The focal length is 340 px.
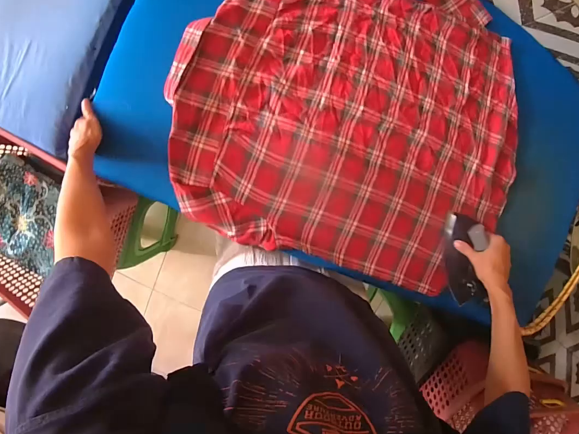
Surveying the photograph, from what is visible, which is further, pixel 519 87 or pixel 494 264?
pixel 519 87

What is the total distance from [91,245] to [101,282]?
0.048 m

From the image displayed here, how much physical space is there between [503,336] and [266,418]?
403mm

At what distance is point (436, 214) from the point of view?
635mm

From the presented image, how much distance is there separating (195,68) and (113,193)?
1.168ft

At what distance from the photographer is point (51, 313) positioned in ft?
0.716

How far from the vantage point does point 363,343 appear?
356 mm

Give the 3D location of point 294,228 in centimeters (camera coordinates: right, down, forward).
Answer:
(0.8, 2.2, 62.7)

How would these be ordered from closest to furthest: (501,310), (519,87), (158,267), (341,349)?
(341,349) → (501,310) → (519,87) → (158,267)

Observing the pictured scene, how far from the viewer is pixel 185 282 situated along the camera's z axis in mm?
1577

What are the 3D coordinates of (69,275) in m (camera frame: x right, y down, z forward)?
(-0.204, 0.061, 0.265)

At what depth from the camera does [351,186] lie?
624 mm

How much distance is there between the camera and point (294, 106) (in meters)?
0.572

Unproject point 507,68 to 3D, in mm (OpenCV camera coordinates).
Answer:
(491, -298, 567)

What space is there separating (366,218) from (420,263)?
0.535 feet

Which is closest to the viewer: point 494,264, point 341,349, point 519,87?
point 341,349

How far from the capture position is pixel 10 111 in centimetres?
53.7

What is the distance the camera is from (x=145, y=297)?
143.9 cm

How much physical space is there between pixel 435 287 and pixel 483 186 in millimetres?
231

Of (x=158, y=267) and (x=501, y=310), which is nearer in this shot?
(x=501, y=310)

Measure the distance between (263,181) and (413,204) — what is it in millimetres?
295

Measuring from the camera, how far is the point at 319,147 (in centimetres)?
59.3
